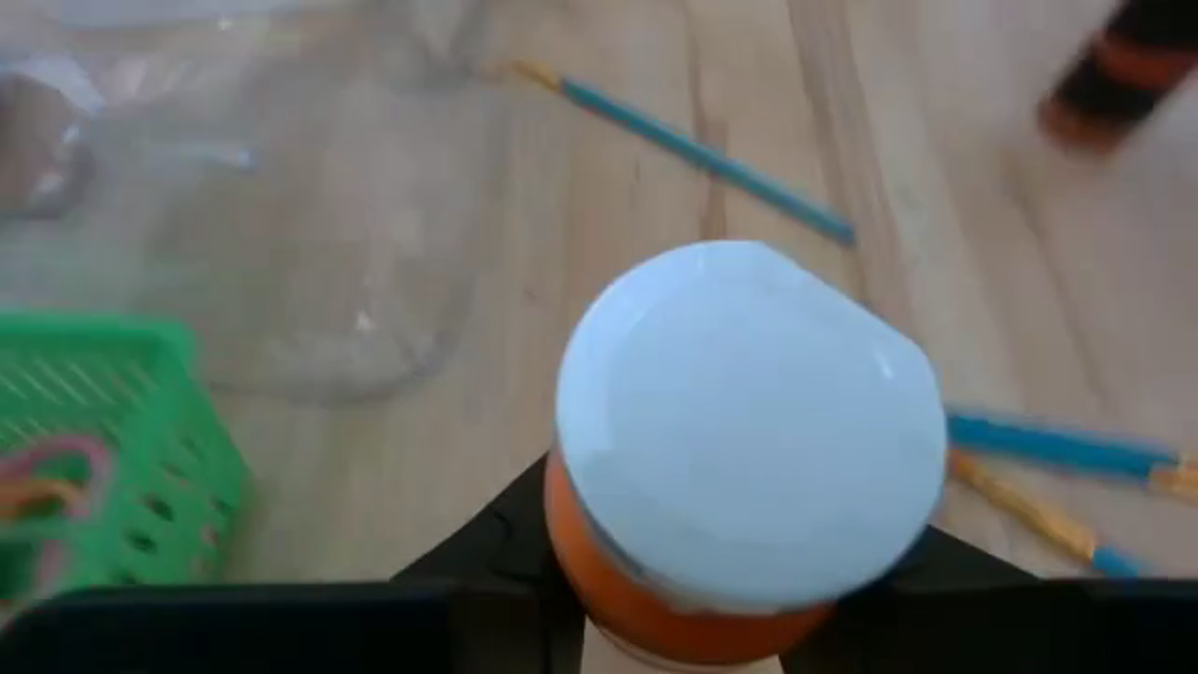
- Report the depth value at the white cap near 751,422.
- Maybe 55 millimetres.
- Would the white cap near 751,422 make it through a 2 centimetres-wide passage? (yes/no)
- no
